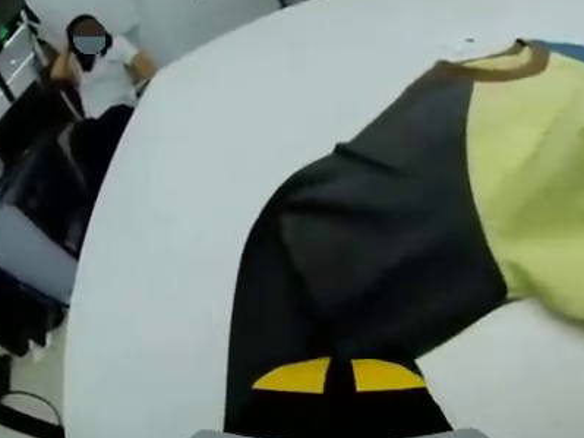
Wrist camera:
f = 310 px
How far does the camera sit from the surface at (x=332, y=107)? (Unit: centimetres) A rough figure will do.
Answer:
26 cm
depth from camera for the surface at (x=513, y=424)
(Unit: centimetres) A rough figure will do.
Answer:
8 cm
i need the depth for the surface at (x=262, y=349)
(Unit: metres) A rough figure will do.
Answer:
0.13 m
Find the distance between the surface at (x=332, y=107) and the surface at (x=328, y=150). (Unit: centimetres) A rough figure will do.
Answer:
6 cm
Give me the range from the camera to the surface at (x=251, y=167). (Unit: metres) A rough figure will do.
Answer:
0.25 m
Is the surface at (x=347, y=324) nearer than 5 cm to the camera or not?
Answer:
no
